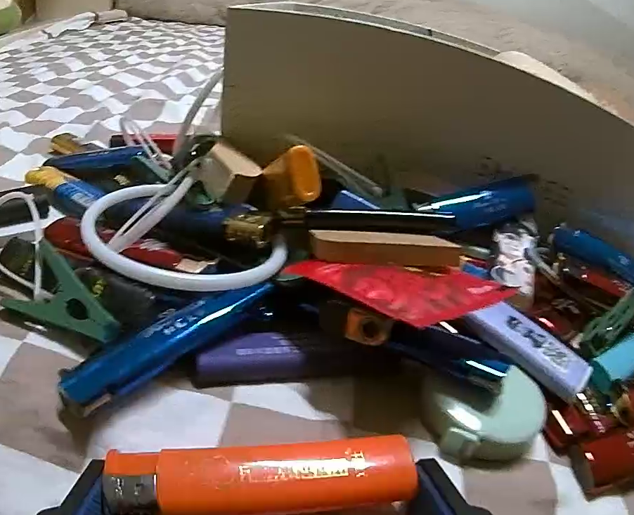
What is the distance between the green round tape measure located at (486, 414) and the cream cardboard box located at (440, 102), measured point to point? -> 16.6 centimeters.
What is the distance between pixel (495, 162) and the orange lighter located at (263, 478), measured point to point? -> 21.6 centimeters.
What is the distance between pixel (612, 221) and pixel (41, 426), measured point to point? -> 32.6 centimeters.
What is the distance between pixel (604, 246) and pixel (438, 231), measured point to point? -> 11.6 centimeters.
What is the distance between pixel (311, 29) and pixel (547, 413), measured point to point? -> 21.0 centimeters.
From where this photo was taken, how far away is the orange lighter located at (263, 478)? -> 9.3 centimeters.
